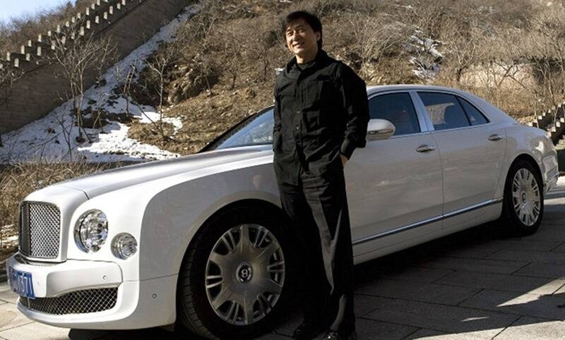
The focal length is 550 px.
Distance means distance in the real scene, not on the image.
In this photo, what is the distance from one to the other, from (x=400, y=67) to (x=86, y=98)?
18286mm

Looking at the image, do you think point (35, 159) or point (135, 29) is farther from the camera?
point (135, 29)

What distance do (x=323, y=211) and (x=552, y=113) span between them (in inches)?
910

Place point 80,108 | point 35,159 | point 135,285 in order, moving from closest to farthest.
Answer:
point 135,285 < point 35,159 < point 80,108

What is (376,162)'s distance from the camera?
390 cm

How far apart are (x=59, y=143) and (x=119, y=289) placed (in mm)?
25617

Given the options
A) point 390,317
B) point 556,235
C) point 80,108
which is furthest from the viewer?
point 80,108

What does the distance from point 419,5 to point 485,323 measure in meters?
39.8

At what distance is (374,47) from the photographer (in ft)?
105

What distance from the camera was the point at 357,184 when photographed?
3.75 meters

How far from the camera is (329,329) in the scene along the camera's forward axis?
316 cm

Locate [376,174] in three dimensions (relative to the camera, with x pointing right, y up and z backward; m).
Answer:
(0.67, -0.03, -3.88)

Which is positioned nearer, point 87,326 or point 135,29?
point 87,326

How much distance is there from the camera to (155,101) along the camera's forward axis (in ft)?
102

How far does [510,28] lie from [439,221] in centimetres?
3370

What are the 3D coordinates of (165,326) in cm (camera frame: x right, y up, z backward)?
(-67, -90, -313)

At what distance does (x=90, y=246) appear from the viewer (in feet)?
9.68

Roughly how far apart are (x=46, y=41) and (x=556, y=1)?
33164mm

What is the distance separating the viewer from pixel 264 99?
2916cm

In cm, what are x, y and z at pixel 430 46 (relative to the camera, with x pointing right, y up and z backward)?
(948, 789, -3506)

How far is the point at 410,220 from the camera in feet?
13.7

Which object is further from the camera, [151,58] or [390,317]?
[151,58]

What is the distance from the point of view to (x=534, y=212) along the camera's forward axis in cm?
561
